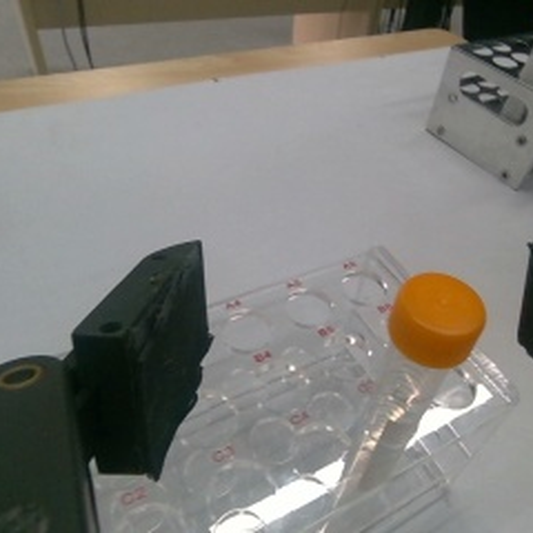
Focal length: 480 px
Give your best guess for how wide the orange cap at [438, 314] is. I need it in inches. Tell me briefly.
Roughly 0.8 inches.

